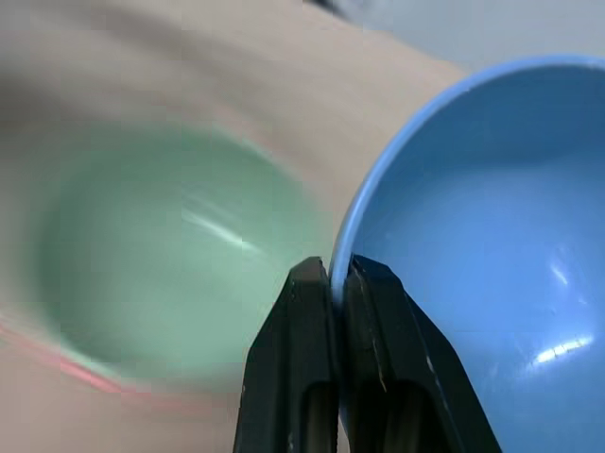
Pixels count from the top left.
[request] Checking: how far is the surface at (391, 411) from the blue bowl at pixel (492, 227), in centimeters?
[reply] Just about 8.7 cm.
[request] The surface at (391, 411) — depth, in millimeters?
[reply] The surface at (391, 411) sits about 60 mm away.
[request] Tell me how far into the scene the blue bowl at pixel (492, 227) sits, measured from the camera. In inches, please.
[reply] About 4.9 in from the camera.
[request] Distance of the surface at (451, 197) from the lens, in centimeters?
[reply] Roughly 11.9 cm.
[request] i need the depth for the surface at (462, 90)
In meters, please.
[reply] 0.082 m from the camera.
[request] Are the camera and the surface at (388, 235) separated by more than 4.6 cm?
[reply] Yep.
